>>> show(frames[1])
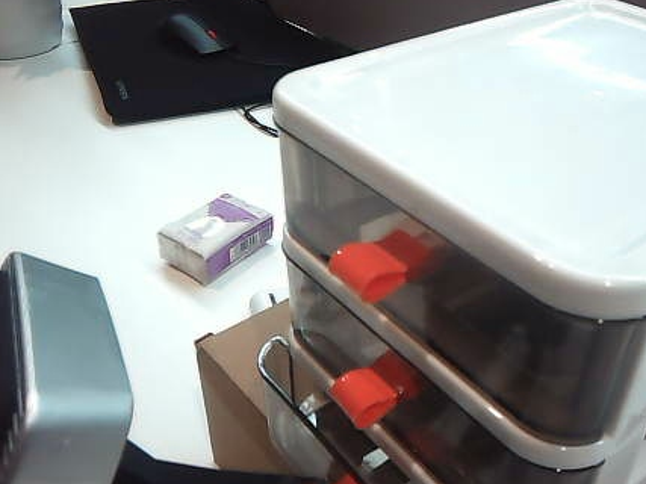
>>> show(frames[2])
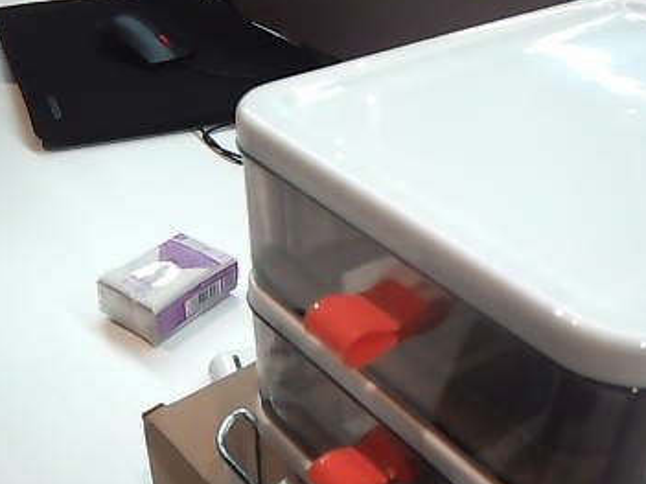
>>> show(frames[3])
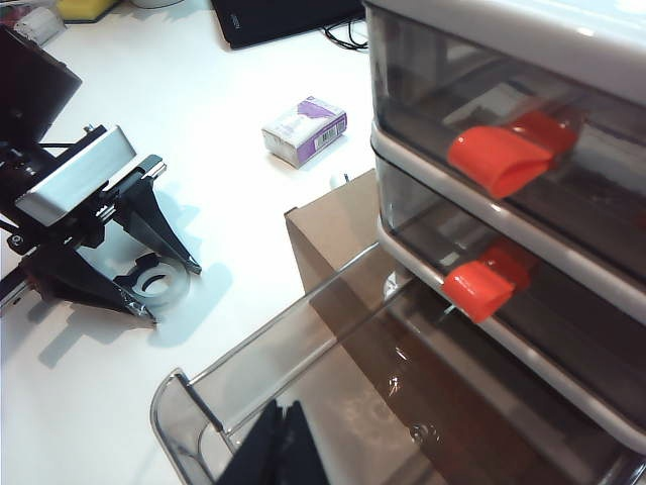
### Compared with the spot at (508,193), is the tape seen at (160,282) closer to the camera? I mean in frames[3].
nope

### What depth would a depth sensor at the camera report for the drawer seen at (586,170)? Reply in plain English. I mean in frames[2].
From where the picture was taken, the drawer seen at (586,170) is about 19 centimetres away.

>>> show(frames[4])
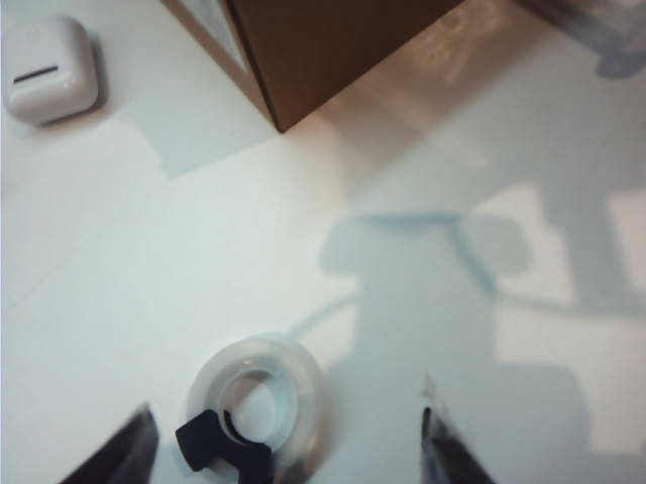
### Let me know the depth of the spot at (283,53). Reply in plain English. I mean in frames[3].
The z-distance from the camera to the spot at (283,53) is 63 centimetres.

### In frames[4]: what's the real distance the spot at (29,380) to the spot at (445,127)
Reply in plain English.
The real-world distance between the spot at (29,380) and the spot at (445,127) is approximately 21 centimetres.

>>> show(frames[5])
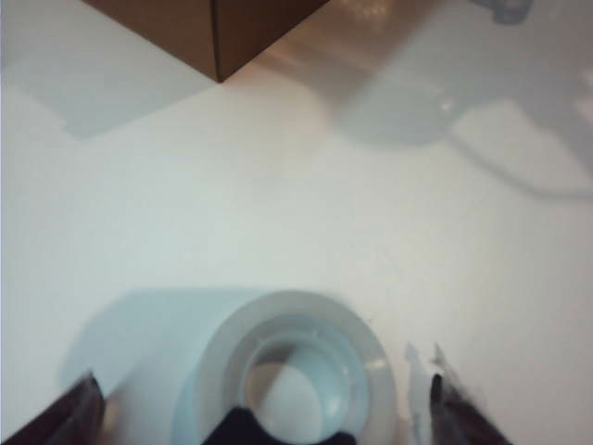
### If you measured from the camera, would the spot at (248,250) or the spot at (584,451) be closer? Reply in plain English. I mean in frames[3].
Looking at the spot at (248,250) and the spot at (584,451), the camera sits closer to the spot at (584,451).

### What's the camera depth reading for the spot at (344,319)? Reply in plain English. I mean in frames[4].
Measured from the camera, the spot at (344,319) is 19 centimetres away.

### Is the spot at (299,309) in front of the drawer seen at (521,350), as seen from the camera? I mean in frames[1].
nope

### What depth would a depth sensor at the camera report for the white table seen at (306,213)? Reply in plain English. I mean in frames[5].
From where the picture was taken, the white table seen at (306,213) is about 15 centimetres away.

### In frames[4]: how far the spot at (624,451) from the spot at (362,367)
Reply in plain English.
Taking depth into account, the spot at (624,451) and the spot at (362,367) are 10 centimetres apart.

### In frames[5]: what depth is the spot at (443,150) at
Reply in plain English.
The depth of the spot at (443,150) is 17 centimetres.

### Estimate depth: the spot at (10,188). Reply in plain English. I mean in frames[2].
The spot at (10,188) sits 69 centimetres from the camera.

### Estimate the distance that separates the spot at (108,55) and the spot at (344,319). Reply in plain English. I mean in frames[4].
The real-world distance between the spot at (108,55) and the spot at (344,319) is approximately 19 centimetres.

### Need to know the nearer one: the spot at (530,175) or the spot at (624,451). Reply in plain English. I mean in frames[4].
The spot at (530,175) and the spot at (624,451) differ in depth, and the closer of them is the spot at (624,451).

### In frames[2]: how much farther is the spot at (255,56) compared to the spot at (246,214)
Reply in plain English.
Measured from the camera, the spot at (255,56) sits behind the spot at (246,214) by 22 centimetres.

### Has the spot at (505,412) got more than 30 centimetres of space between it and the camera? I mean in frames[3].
nope

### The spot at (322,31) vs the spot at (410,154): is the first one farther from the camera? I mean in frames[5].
yep

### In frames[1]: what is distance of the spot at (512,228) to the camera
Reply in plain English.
The spot at (512,228) is at a depth of 15 centimetres.

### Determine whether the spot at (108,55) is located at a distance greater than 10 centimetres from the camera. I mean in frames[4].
yep

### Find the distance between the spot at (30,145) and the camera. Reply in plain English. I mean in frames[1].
The spot at (30,145) has a depth from the camera of 71 centimetres.

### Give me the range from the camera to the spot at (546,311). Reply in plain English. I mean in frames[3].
Measured from the camera, the spot at (546,311) is 14 centimetres away.

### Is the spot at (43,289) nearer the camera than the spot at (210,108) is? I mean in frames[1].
yep

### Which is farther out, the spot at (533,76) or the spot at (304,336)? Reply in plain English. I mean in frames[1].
Seen from the camera, of the spot at (533,76) and the spot at (304,336) the further one is the spot at (304,336).

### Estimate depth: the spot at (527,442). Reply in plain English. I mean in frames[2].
The camera is separated from the spot at (527,442) by 17 centimetres.

